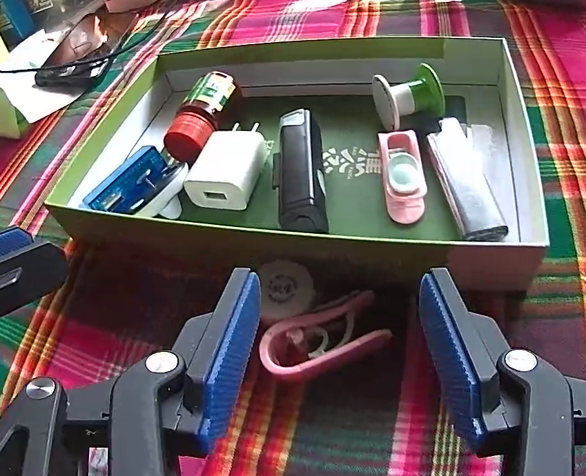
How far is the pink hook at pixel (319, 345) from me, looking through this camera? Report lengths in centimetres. About 16 cm
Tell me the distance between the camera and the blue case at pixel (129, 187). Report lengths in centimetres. About 22 cm
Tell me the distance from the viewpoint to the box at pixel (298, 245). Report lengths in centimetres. About 16 cm
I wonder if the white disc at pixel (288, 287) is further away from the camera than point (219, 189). Nope
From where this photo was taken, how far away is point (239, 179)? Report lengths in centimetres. About 21 cm
